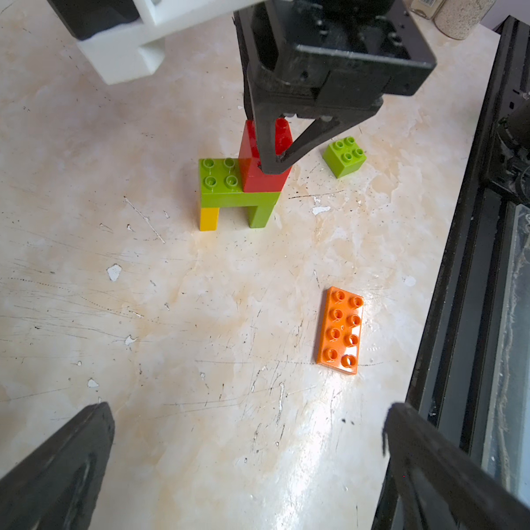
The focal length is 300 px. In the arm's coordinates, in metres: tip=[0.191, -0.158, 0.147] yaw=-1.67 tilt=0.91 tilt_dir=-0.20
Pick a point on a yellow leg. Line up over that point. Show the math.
Yellow leg: pixel (209, 221)
Going straight down, the gripper lands at: (218, 409)
Offset right in the picture ≈ -0.013 m
Offset up in the picture ≈ 0.140 m
Picture right, in the arm's axes = (cos(yaw), sin(yaw)) = (cos(-1.67), sin(-1.67)) = (-0.099, -0.995)
Picture up, in the arm's axes = (-sin(yaw), cos(yaw)) = (0.995, -0.099)
Move = offset right × picture right + offset up × picture up = -0.013 × (-0.099, -0.995) + 0.140 × (0.995, -0.099) = (0.141, -0.001) m
New position = tip + move = (0.191, -0.158) + (0.141, -0.001) = (0.332, -0.159) m
Distance to move = √(0.141² + (-0.001)²) = 0.141 m
Lined up to begin with (within 0.02 m)? 0.141 ≥ 0.02, so no
